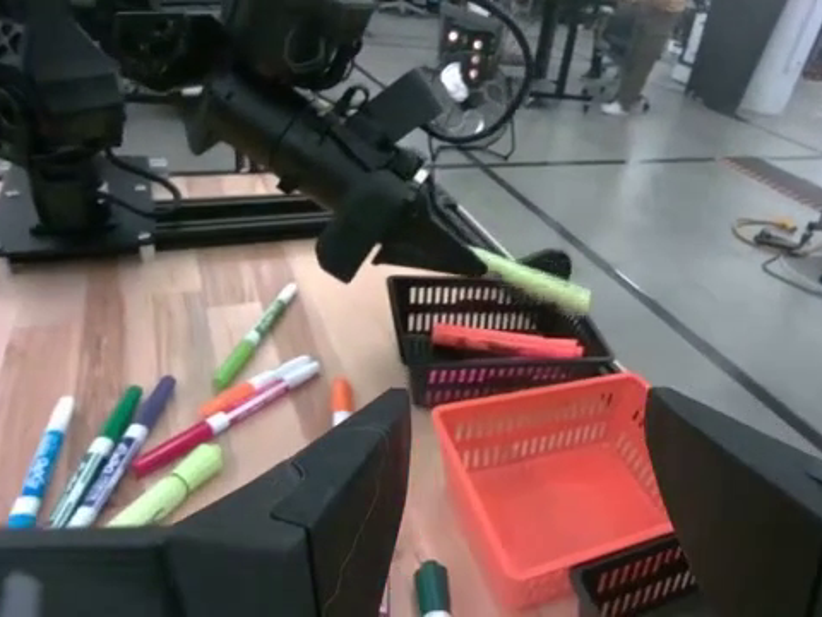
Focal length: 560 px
**Question:** Horizontal and vertical move so the jaws point at the blue marker at (38, 477)? No need to be exact. Spell it out.
**Answer:** left two hundred fifty-one millimetres / down one hundred thirty-six millimetres

**Question:** Gripper fingertips — closer to the orange bin at (552, 482) or the thick light-green marker at (237, 360)?
**Answer:** the orange bin

**Question:** how far in front of the tool tip is the blue marker at (38, 477), along the approach
No need to be exact. Spell it out.
**Answer:** one hundred fifty-four millimetres

